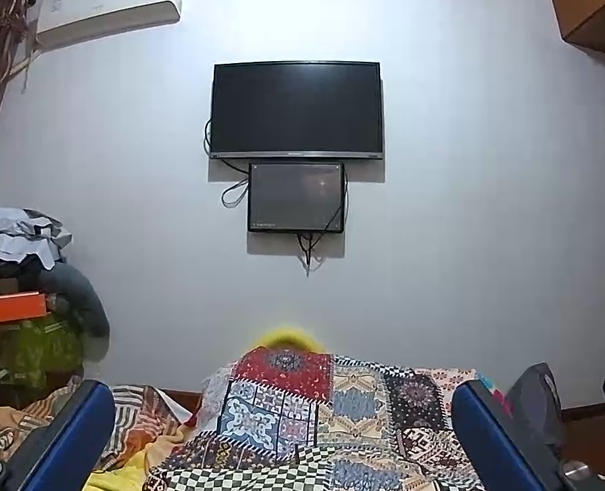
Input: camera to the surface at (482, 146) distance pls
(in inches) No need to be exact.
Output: I'd estimate 66 in.
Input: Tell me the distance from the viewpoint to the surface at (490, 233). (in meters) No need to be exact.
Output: About 1.69 m from the camera.
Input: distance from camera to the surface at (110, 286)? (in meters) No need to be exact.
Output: Roughly 1.76 m from the viewpoint.
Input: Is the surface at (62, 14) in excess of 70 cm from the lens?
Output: Yes
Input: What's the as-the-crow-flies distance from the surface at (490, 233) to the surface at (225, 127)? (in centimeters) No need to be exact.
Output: Close to 126 cm.
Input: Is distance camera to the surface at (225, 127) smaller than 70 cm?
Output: No
